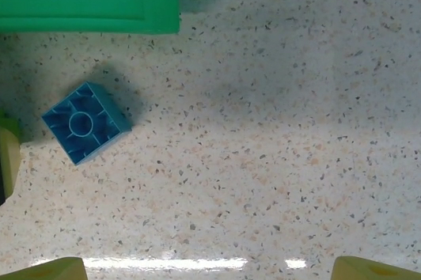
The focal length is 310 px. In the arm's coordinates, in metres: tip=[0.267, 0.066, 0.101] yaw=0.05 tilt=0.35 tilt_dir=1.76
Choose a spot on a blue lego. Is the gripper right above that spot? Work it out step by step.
Blue lego: at (85, 123)
Where the gripper would land: (215, 198)
Offset right in the image ≈ -0.070 m
Offset up in the image ≈ 0.046 m
Image right, in the arm's axes = (cos(yaw), sin(yaw)) = (cos(0.05), sin(0.05)) = (0.999, 0.050)
Image up, in the arm's axes = (-sin(yaw), cos(yaw)) = (-0.050, 0.999)
Move = offset right × image right + offset up × image up = -0.070 × (0.999, 0.050) + 0.046 × (-0.050, 0.999) = (-0.072, 0.042) m
Goal = tip + move = (0.267, 0.066) + (-0.072, 0.042) = (0.195, 0.108) m
Distance to move = √((-0.072)² + 0.042²) = 0.083 m
Lined up (within 0.02 m)? 0.083 ≥ 0.02, so no
